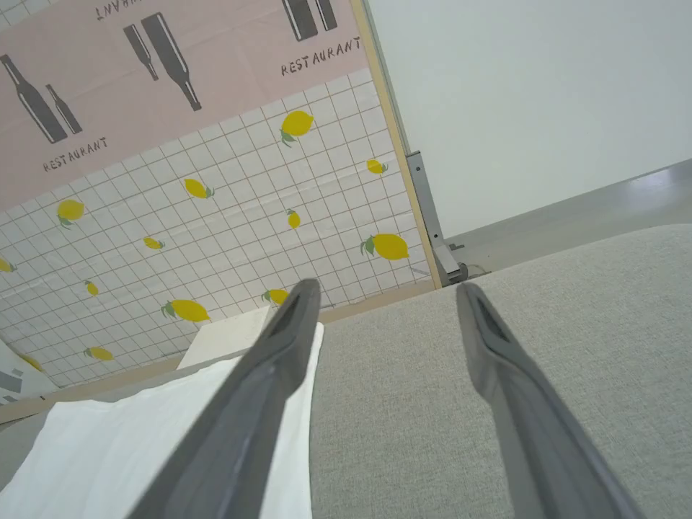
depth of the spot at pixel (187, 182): 85 cm
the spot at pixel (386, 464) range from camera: 26 cm
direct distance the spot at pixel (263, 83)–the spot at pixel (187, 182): 29 cm
